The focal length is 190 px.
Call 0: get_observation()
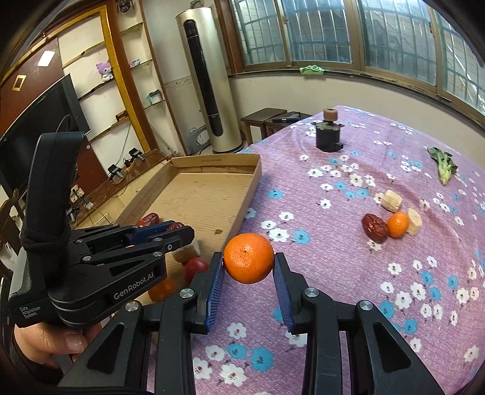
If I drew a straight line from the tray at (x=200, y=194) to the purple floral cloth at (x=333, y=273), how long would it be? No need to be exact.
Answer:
About 10 inches
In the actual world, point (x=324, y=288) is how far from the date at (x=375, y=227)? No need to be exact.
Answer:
About 4 inches
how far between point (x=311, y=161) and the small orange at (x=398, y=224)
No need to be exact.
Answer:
About 8 inches
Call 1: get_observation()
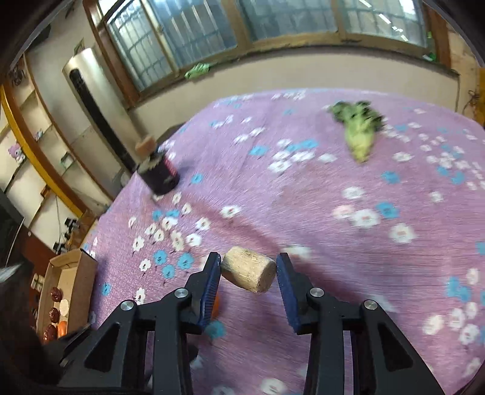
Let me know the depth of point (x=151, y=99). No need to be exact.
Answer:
About 53 inches
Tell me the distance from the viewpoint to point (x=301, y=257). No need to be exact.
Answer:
About 5 inches
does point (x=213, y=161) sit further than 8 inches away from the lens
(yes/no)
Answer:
Yes
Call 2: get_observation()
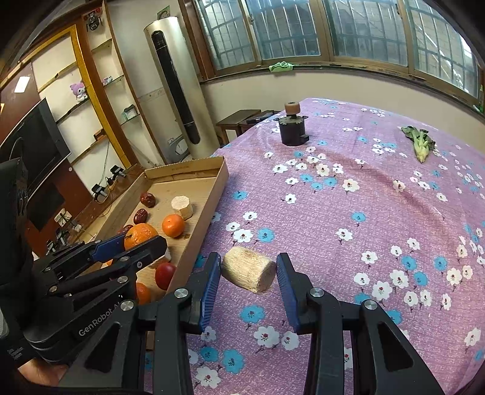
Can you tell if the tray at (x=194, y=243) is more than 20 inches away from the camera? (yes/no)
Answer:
No
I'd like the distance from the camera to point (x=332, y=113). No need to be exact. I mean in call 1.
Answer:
About 12 inches
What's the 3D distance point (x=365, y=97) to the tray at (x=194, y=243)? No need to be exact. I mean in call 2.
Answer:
About 53 inches
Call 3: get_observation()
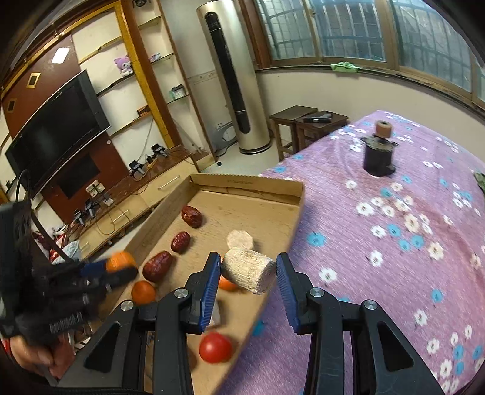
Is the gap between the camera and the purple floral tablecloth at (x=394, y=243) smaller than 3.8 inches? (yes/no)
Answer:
No
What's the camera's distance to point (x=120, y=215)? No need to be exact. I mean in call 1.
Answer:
About 11 inches
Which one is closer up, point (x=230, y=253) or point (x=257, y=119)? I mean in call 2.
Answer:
Point (x=230, y=253)
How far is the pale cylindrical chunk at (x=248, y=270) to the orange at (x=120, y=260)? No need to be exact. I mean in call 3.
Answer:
About 5 inches
